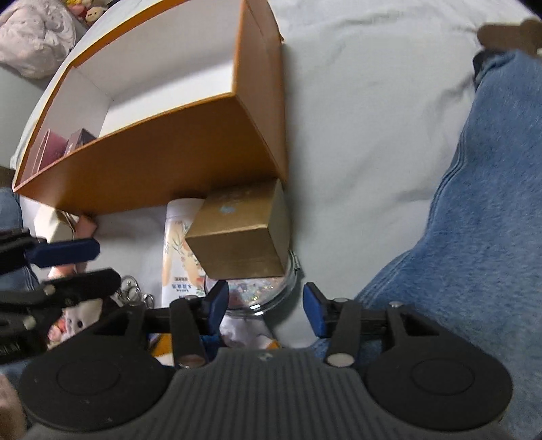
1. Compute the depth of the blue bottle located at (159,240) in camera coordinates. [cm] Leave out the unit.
Blue bottle not found
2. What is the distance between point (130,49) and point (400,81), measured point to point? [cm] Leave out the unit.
32.5
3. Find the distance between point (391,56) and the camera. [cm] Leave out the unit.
19.9
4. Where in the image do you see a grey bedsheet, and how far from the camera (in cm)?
(372,118), 19.1 cm
